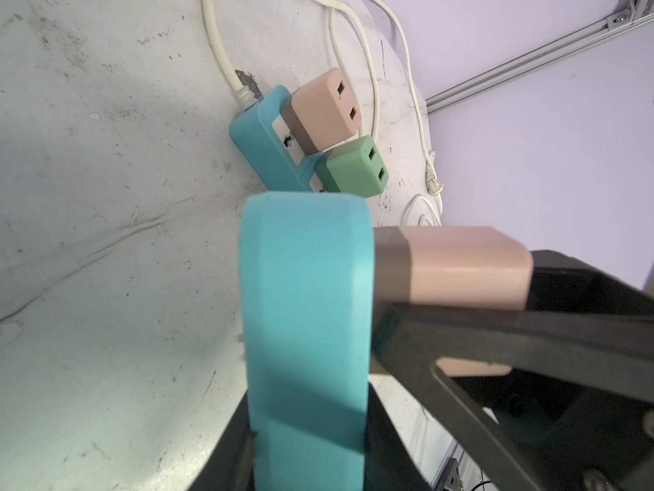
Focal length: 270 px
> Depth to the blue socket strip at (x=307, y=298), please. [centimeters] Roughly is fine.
6 centimeters
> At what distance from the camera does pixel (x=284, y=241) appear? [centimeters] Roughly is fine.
6 centimeters
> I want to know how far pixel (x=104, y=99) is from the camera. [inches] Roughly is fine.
5 inches
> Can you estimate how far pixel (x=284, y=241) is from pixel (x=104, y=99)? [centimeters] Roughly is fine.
15 centimeters
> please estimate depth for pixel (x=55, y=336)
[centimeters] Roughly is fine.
11 centimeters
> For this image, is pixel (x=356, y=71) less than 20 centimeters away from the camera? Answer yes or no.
No
